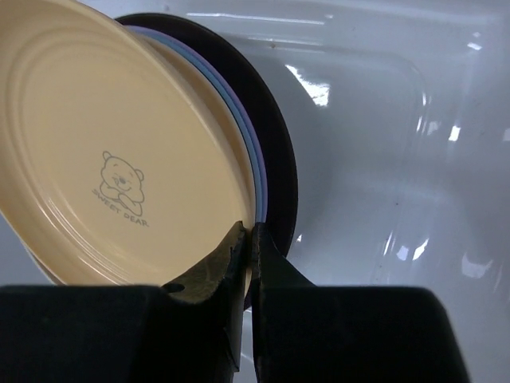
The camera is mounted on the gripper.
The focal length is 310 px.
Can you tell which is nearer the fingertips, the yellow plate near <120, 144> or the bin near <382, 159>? The yellow plate is nearer.
